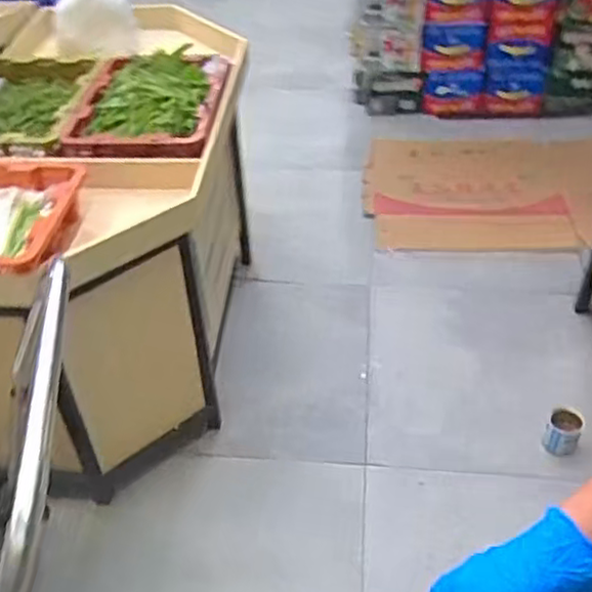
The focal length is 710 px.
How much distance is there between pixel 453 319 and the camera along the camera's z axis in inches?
76.42

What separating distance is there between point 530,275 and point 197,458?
1054 mm

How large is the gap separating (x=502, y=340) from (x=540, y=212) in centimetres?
57.6

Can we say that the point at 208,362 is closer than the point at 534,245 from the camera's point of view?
Yes

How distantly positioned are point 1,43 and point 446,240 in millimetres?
1309

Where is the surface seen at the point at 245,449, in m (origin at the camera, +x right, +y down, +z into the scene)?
(-0.115, 0.347, 1.614)

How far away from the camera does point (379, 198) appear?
228.8cm

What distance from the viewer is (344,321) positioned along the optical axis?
6.319 feet

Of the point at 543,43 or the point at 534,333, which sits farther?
the point at 543,43

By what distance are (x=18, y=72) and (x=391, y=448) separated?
1.22 m

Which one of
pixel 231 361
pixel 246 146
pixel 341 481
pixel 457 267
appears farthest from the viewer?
pixel 246 146

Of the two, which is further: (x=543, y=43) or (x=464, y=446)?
(x=543, y=43)

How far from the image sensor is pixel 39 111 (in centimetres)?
159.0

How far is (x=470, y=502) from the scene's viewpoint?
1.51 metres

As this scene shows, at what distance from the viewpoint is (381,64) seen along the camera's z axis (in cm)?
252.8

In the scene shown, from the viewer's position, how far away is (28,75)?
1.63 m

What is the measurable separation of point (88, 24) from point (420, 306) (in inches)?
44.03

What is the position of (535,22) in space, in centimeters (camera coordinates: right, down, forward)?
(79.8, -91.5, 241.8)

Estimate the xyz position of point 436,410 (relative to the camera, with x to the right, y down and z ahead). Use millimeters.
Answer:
(340, 276, 1742)

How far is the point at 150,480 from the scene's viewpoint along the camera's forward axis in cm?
155.4

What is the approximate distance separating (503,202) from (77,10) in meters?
1.41

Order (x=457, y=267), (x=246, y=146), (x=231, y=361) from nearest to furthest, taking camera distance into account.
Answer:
(x=231, y=361) < (x=457, y=267) < (x=246, y=146)

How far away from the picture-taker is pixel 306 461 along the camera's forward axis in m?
1.59
